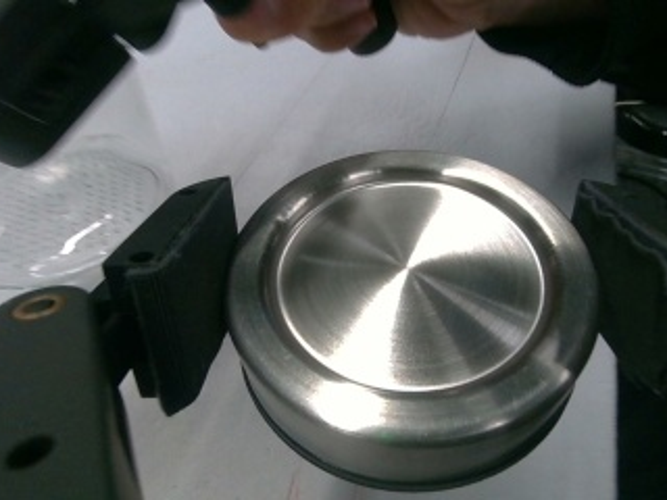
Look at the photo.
the spot at (x=86, y=180) depth from viewpoint - 26 centimetres
sensor-to-spot at (x=480, y=213) distance - 10 centimetres
depth at the round brushed-steel lid at (x=413, y=313) - 8 centimetres
estimated depth of the spot at (x=557, y=94) - 30 centimetres
camera proximity the spot at (x=347, y=267) vs the spot at (x=582, y=119) - The spot at (x=347, y=267)
